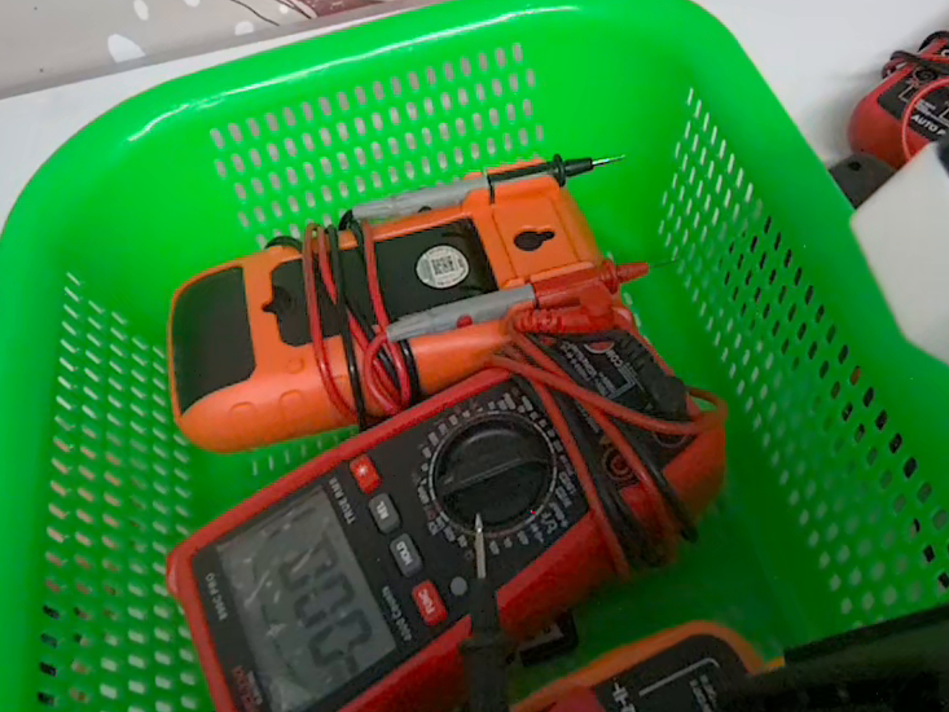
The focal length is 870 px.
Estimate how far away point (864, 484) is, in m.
0.254
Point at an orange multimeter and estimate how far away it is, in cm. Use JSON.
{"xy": [275, 343], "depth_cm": 31.6}
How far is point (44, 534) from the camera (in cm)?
24.4
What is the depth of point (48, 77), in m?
0.556
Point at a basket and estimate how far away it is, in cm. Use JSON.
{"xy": [878, 510], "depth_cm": 25.0}
